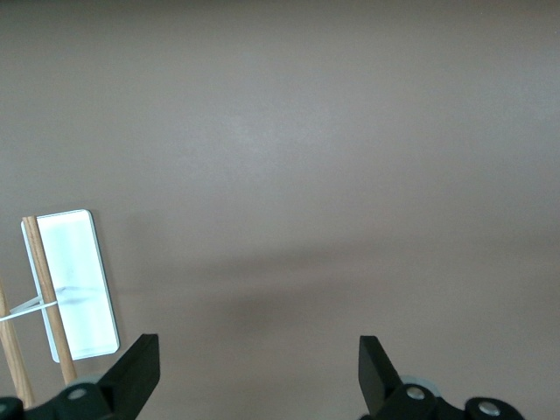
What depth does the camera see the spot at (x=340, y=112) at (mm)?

approximately 541 mm

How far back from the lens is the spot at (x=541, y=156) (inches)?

approximately 22.1 in

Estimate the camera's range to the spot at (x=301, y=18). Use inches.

approximately 20.7 in

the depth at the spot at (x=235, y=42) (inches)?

approximately 20.6 in

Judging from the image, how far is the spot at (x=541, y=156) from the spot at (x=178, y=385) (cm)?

approximately 72.3 cm

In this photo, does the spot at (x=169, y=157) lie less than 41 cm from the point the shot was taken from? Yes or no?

no

